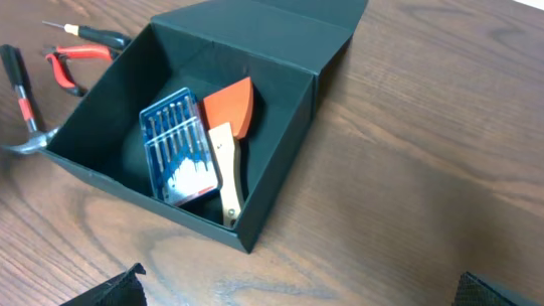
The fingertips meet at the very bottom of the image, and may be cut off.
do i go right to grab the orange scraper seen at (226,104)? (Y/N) N
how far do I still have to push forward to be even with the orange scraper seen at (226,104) Roughly 30.1 cm.
